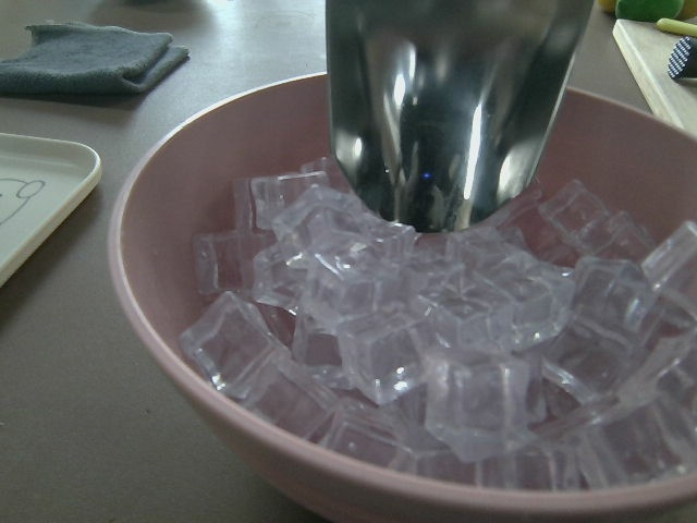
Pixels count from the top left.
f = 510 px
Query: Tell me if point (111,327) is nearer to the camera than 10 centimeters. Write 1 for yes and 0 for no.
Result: 0
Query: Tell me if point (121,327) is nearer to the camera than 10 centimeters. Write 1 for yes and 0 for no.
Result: 0
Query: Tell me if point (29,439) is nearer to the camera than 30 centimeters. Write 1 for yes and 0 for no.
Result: 1
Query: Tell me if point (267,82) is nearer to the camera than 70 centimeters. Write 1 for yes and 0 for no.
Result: 1
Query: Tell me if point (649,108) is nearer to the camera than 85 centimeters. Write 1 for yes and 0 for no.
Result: 1
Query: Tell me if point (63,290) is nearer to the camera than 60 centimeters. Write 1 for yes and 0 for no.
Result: 1
